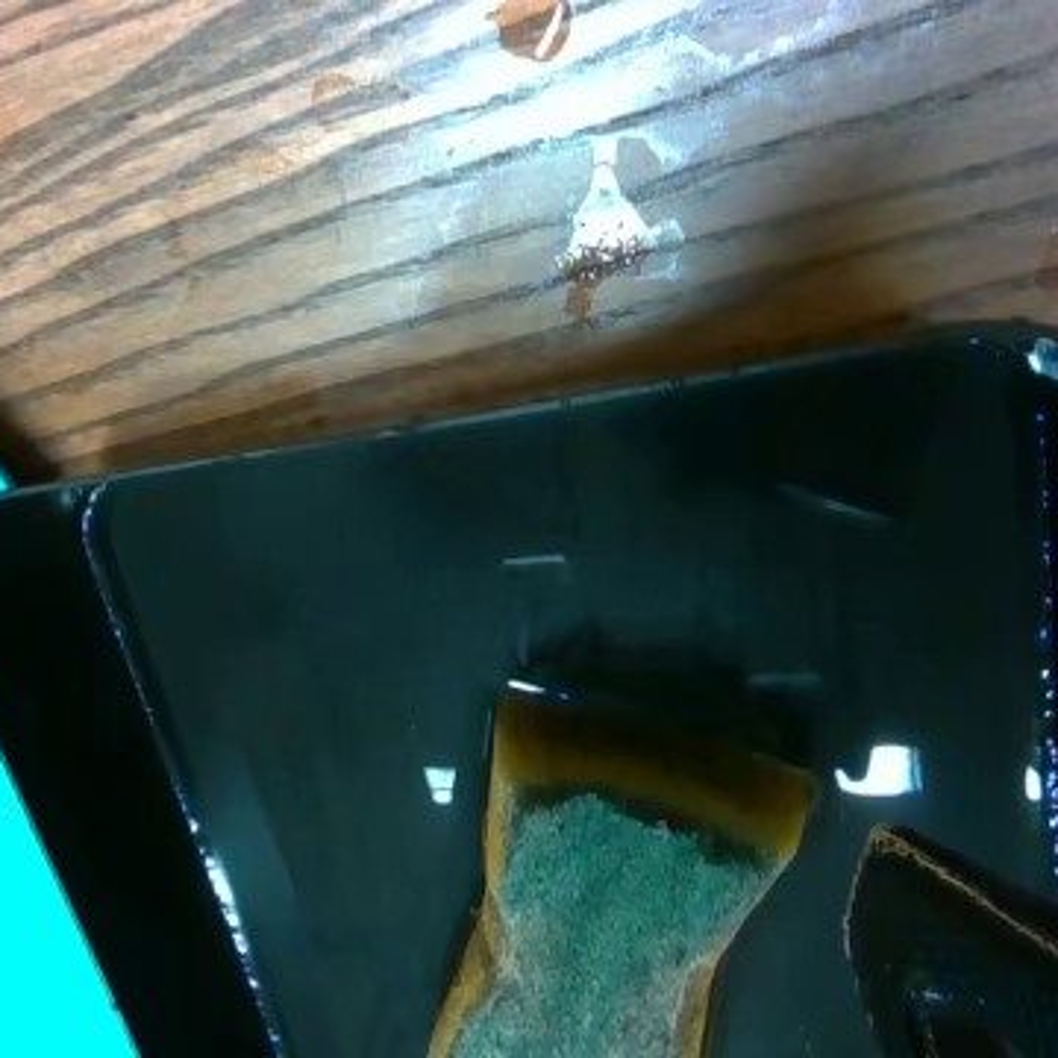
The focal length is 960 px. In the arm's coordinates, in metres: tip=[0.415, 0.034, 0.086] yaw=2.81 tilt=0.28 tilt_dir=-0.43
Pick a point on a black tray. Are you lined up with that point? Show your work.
Black tray: pixel (847, 553)
Where the gripper would land: (529, 535)
Gap right in the picture ≈ 0.052 m
Gap up in the picture ≈ 0.004 m
Picture right, in the arm's axes = (cos(yaw), sin(yaw)) = (cos(2.81), sin(2.81)) = (-0.946, 0.326)
Picture up, in the arm's axes = (-sin(yaw), cos(yaw)) = (-0.326, -0.946)
Move = gap right × picture right + gap up × picture up = 0.052 × (-0.946, 0.326) + 0.004 × (-0.326, -0.946) = (-0.050, 0.013) m
Goal = tip + move = (0.415, 0.034) + (-0.050, 0.013) = (0.365, 0.047) m
Length of the move = √((-0.050)² + 0.013²) = 0.052 m
Lined up (within 0.02 m)? 0.052 ≥ 0.02, so no
